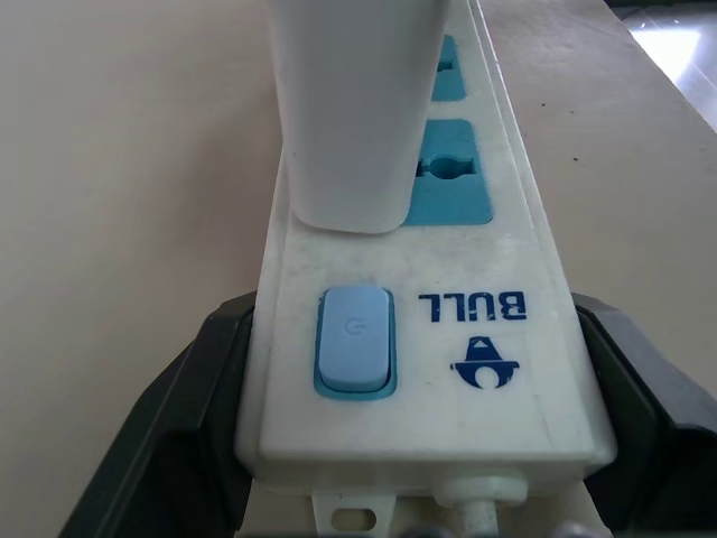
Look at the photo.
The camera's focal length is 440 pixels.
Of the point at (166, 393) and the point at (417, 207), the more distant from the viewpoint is the point at (417, 207).
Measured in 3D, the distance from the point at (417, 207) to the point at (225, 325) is 4 centimetres.
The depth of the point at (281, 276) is 8 centimetres.
